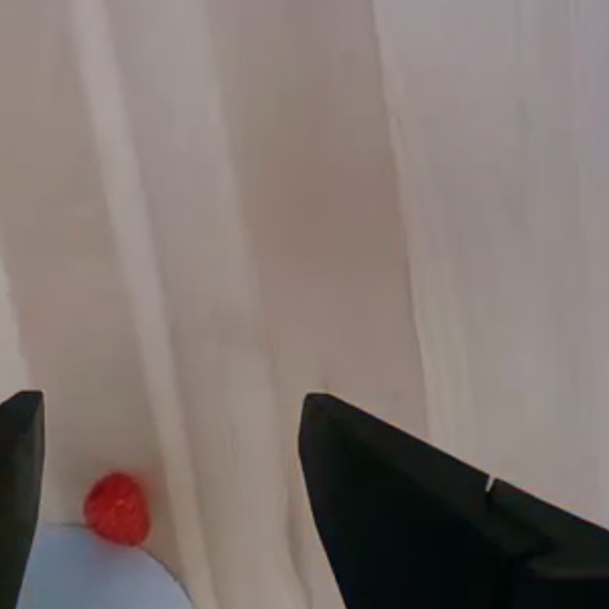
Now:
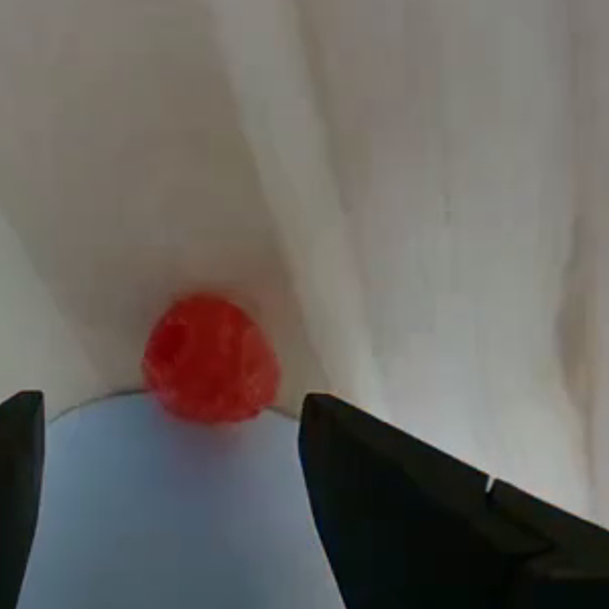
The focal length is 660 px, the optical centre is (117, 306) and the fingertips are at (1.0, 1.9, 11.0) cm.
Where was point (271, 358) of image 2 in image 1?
[146, 518]
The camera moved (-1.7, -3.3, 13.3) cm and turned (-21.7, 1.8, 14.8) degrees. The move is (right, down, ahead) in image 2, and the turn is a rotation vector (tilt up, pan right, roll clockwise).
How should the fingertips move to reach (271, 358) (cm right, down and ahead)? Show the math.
Match in image 1: (146, 518)
Lens distortion: small
With the camera's turn undone = (146, 518) rotated by (21.7, -1.8, -14.8) degrees = (144, 253)
Shift in x = 144 - 271 = -127 px
Pixels from centre = 144 - 117 = 27 px
Depth = (focal length * move right - pixels from centre * move ahead) / shift = (660 * (-1.7) - 27 * 13.3) / (-127) = (-1122 - 359.1) / (-127) = -1481.1 / (-127) = 11.7 cm
Right of the camera = (x - centre x) * depth / focal length = (271 - 117) * 11.7 / 660 = 2.7 cm
Down from the camera = (y - centre y) * depth / focal length = (358 - 306) * 11.7 / 660 = 0.9 cm
Offset = (right, down, depth) - fingertips = (2.7, 0.9, 11.7) - (1.0, 1.9, 11.0) = (1.7, -1.0, 0.7) cm
Is that point where the fingertips would close? maybe
